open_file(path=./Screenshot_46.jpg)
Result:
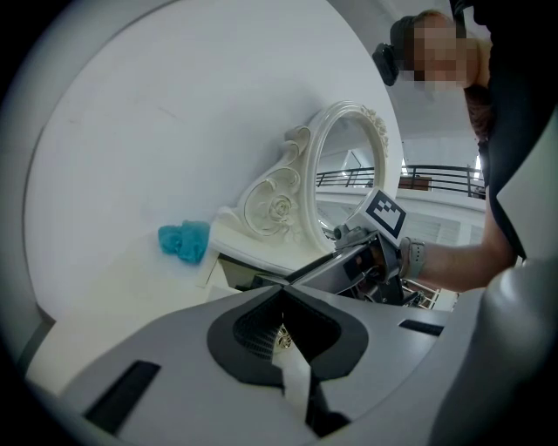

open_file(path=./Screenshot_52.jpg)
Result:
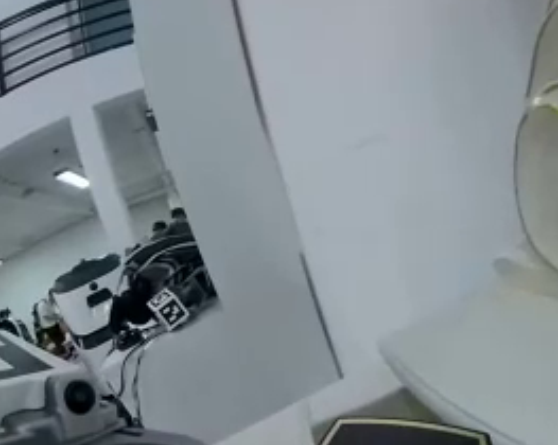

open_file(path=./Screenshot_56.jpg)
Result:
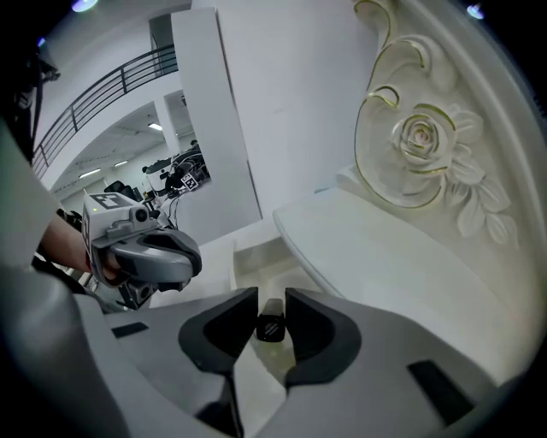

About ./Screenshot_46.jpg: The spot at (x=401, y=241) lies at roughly 12.0 cm from the camera.
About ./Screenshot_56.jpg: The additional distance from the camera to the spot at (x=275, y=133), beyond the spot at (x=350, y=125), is 20.5 cm.
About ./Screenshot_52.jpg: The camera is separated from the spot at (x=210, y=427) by 81.3 cm.
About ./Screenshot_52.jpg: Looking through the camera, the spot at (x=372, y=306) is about 56.8 cm away.
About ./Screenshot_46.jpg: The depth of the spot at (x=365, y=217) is 13.6 cm.
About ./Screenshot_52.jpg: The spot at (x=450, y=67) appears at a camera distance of 28.6 cm.
